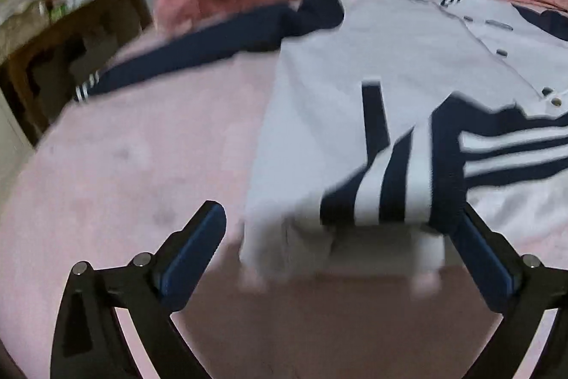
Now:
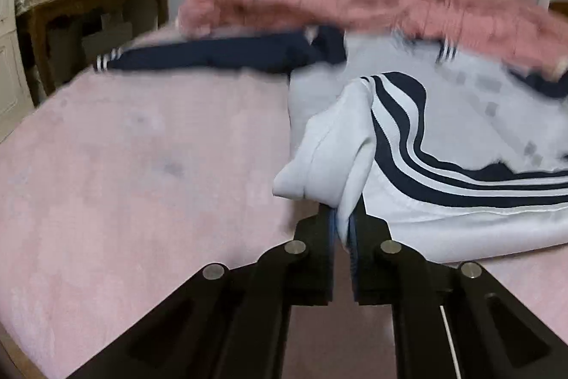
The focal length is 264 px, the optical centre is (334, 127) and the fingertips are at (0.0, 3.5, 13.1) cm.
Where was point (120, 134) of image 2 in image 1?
[107, 176]
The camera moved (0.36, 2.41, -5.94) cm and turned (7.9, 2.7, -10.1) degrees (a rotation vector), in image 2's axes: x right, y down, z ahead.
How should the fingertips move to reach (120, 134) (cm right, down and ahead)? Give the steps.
In image 1: (107, 176)
Lens distortion: too large to triangulate
Depth by eye ≈ 23.1 cm
Right of the camera ≈ -24.9 cm
Down from the camera ≈ 0.8 cm
Offset = (right, down, depth) - fingertips = (-24.9, 0.8, 23.1) - (0.0, 3.5, 13.1) = (-24.9, -2.7, 10.0) cm
Between the fingers? no
